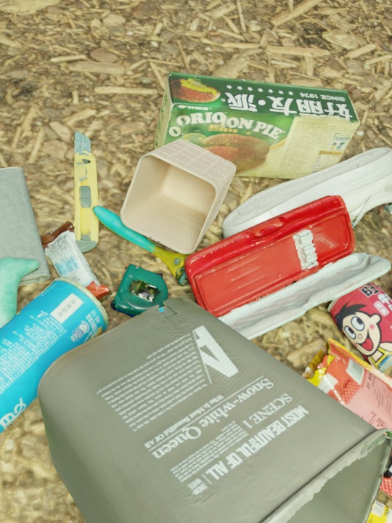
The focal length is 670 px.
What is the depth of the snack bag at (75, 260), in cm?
69.6
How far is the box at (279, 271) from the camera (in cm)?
71.5
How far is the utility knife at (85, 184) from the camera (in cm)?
77.2
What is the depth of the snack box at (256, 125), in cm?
84.2
